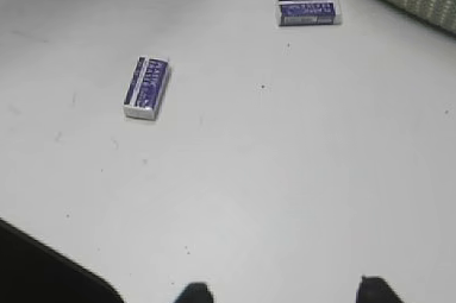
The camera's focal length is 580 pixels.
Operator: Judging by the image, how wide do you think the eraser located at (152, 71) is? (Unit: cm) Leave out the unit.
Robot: 2.2
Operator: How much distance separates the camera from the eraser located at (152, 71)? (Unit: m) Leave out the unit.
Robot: 0.390
